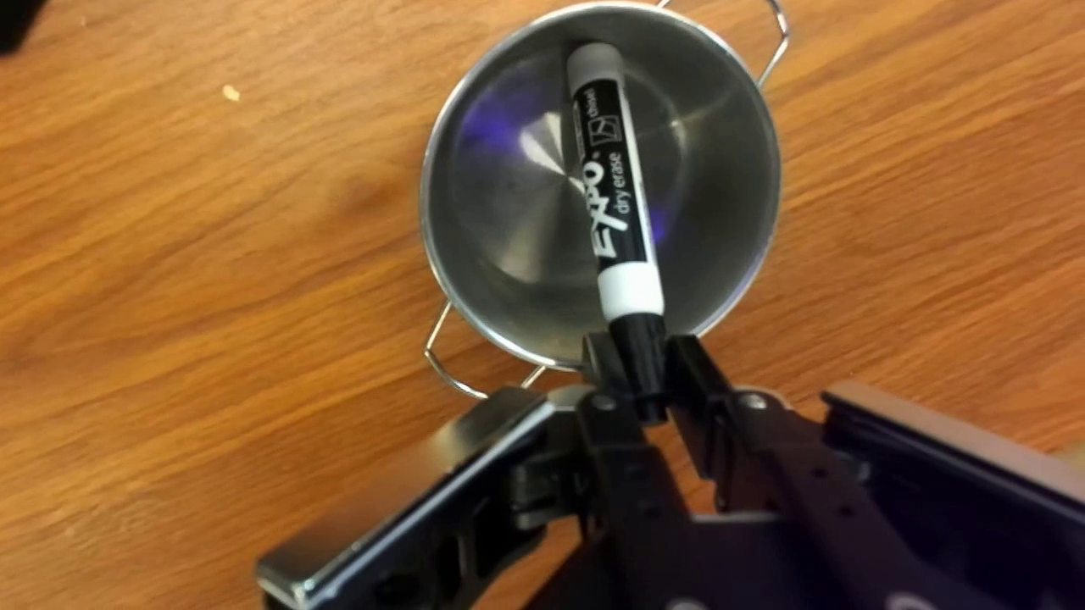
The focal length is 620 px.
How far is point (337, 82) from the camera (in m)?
0.208
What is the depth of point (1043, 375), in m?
0.263
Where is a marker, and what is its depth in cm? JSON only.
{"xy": [631, 289], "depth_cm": 16.0}
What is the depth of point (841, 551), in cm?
8.6
